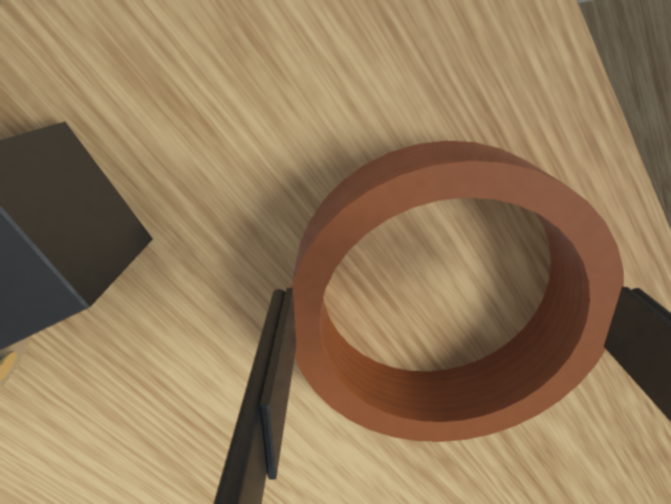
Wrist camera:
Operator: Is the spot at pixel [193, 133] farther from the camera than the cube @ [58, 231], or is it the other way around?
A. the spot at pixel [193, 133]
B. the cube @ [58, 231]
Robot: A.
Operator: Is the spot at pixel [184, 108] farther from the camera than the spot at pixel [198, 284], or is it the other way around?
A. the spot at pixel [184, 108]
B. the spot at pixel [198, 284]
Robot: B.
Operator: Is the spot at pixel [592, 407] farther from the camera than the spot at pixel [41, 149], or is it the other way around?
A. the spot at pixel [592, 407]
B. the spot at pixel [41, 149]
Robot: A.
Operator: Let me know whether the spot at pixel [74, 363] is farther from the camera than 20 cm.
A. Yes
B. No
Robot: B.
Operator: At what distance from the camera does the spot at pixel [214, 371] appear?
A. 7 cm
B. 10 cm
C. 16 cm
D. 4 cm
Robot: C.
